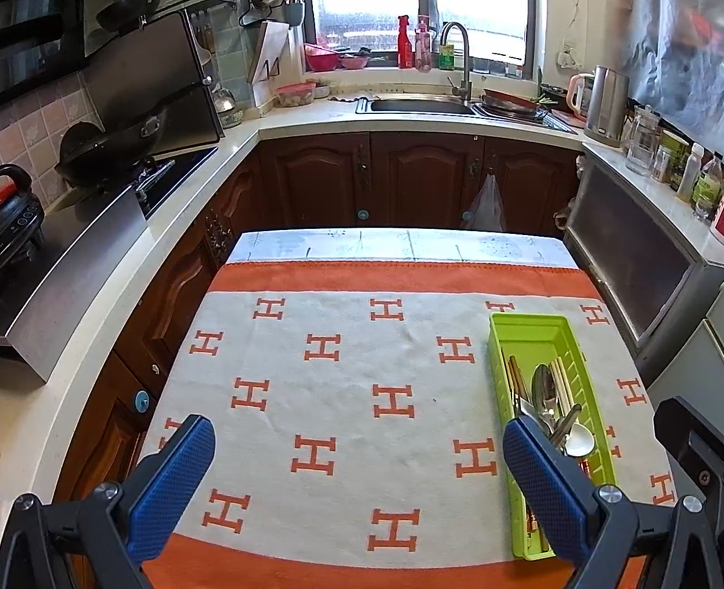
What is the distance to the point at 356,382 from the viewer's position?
401 millimetres

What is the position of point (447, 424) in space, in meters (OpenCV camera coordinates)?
(0.096, 0.142, 0.355)

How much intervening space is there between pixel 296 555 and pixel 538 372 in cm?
31.7

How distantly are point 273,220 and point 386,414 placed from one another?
94.7 cm

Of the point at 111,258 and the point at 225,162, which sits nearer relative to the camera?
the point at 111,258

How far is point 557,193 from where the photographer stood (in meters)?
1.042

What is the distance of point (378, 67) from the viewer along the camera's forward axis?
50.80 inches

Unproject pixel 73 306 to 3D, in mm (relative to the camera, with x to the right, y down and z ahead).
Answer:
(-399, 6, 353)

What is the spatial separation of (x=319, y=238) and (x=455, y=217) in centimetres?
66.8

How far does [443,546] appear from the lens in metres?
0.254

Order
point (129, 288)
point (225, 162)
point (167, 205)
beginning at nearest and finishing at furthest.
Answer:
point (129, 288) < point (167, 205) < point (225, 162)

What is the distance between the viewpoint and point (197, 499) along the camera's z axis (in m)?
0.289

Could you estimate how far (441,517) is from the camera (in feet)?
0.908

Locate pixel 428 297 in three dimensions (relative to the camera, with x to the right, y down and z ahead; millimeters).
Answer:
(99, 4, 505)

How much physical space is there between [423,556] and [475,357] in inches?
9.90

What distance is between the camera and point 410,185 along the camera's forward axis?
1.078 meters

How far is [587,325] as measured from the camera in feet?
1.475

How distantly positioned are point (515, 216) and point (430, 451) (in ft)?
3.358

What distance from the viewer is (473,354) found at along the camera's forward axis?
1.388 ft

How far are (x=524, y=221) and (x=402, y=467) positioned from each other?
107.6cm

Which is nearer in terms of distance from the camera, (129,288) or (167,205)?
(129,288)

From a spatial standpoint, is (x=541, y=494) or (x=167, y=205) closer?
(x=541, y=494)

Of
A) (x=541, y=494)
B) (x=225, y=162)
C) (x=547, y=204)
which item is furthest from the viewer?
(x=547, y=204)
